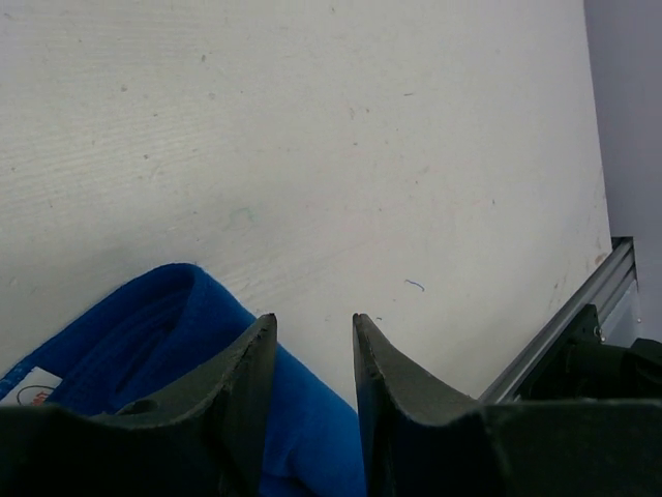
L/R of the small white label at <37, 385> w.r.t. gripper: Left
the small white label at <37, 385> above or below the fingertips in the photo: Below
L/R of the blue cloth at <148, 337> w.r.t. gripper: Left
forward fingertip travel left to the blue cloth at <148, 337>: 1.1 cm
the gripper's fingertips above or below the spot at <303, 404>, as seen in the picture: Above
